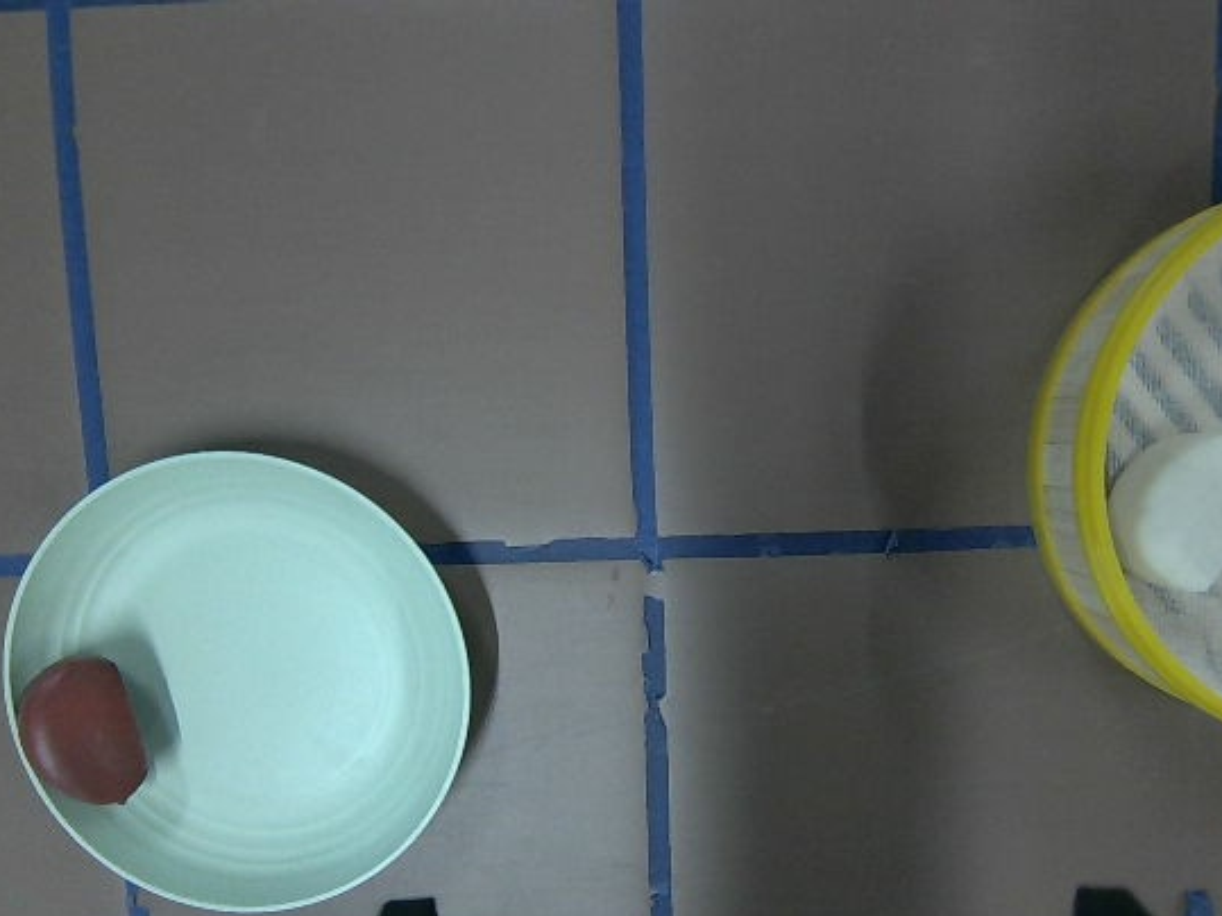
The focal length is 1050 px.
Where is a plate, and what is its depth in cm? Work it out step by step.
Pixel: (277, 624)
Opposite edges: (236, 454), (236, 910)
Apparent size = 910 − 454 = 456 px
Real size ≈ 19.9 cm
Depth = focal length × real size ÷ apparent size = 1050 × 19.9 ÷ 456 = 45.8 cm
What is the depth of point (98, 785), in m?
0.440
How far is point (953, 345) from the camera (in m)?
0.449
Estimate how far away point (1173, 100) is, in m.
0.435
